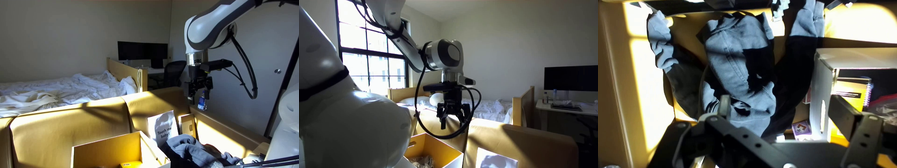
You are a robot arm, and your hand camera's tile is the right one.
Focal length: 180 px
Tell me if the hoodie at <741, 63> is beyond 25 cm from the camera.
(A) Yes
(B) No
(A) Yes
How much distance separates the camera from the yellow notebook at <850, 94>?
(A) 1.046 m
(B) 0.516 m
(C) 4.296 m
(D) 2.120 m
(B) 0.516 m
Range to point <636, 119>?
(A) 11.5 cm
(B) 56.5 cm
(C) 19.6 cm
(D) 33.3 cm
(B) 56.5 cm
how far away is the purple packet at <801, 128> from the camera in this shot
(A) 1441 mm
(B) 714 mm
(B) 714 mm
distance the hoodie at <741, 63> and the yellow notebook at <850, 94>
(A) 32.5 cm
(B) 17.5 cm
(A) 32.5 cm
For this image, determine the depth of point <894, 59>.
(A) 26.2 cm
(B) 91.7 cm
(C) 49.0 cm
(C) 49.0 cm
